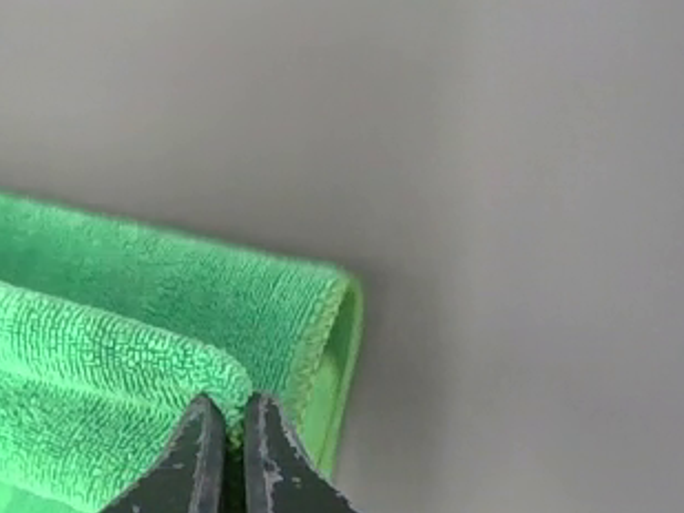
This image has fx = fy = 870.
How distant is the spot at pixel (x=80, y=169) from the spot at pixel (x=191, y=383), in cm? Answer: It comes to 10.5 cm.
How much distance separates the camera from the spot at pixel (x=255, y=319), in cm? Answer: 18.6 cm.
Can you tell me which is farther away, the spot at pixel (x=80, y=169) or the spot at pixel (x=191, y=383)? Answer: That's the spot at pixel (x=80, y=169).
